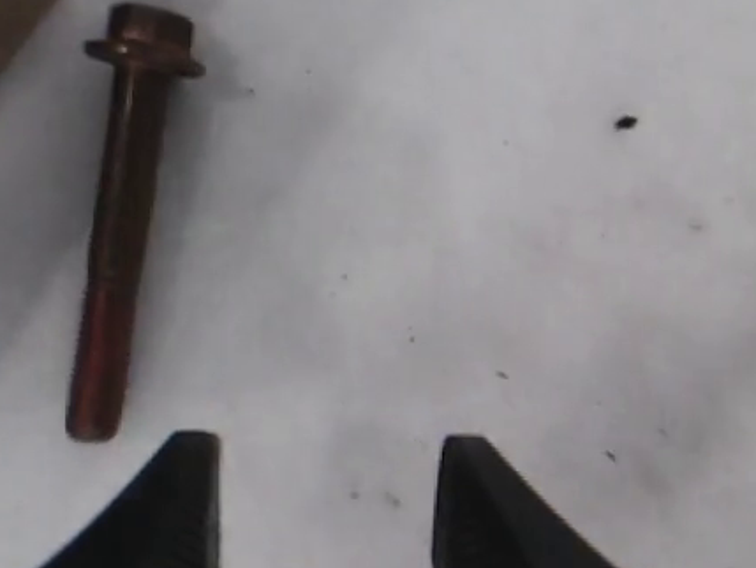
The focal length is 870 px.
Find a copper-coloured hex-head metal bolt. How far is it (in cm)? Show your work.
Pixel: (148, 41)
Edge pixels: (129, 364), (147, 7)
Size in the image = √((147 − 129)² + (364 − 7)²) = 357 px
Physical size ≈ 6.7 cm
Depth = focal length × physical size ÷ size in the image = 870 × 6.7 ÷ 357 = 16.3 cm
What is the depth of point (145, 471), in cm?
10.1
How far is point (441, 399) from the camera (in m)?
0.18
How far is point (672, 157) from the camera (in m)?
0.18
